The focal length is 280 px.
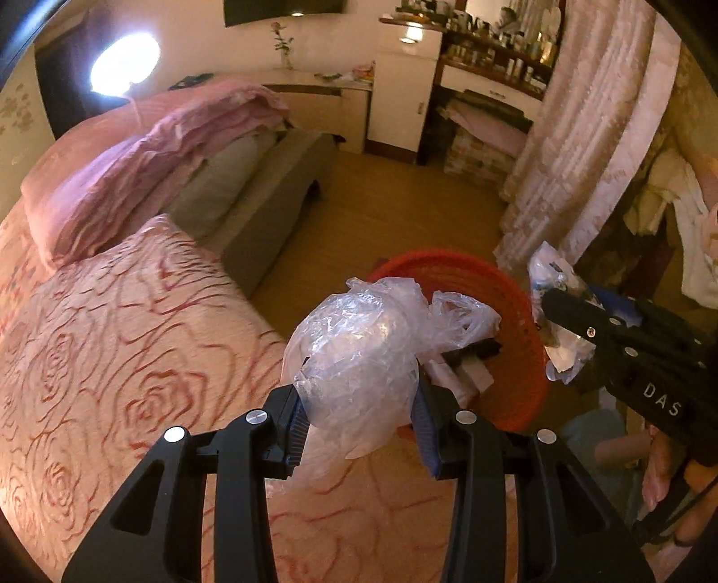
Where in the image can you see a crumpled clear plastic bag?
(359, 354)

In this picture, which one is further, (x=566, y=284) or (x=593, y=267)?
(x=593, y=267)

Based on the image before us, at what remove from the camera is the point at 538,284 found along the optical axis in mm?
136

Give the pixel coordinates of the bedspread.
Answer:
[112,359]

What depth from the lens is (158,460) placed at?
50 mm

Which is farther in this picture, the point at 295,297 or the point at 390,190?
the point at 390,190

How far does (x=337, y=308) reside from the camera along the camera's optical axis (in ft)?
0.374

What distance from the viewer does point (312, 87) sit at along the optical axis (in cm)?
112.2

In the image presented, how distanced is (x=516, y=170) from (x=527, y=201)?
36.0 cm

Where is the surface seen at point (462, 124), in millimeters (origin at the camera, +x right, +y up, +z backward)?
(512, 853, -1092)

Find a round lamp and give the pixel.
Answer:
[124,65]

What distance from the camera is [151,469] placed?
47 millimetres

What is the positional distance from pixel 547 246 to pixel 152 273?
1.013 feet

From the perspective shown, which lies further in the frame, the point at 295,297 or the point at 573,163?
the point at 295,297

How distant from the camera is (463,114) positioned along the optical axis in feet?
3.560

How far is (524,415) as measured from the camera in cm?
19.9

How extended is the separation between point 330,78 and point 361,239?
0.948 m

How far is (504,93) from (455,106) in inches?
12.46

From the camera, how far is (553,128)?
643 mm

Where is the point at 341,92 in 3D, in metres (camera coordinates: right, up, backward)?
(-0.085, 1.033, -1.101)
